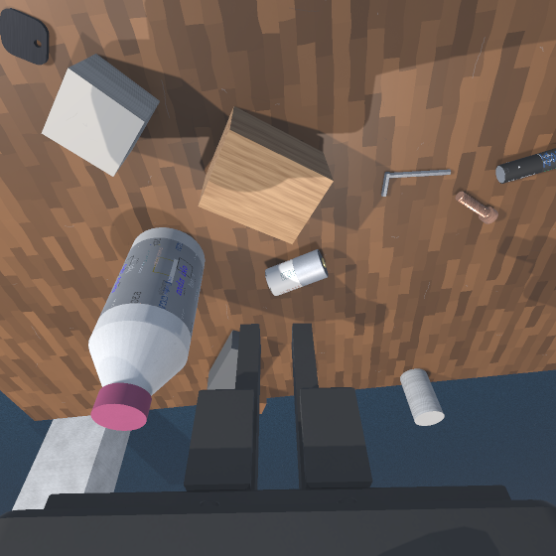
- the point at (x=385, y=470) camera distance (mm): 2229
- distance camera to the hex key at (x=410, y=174) (mm): 270
- distance camera to the bottle at (x=145, y=326) (mm): 218
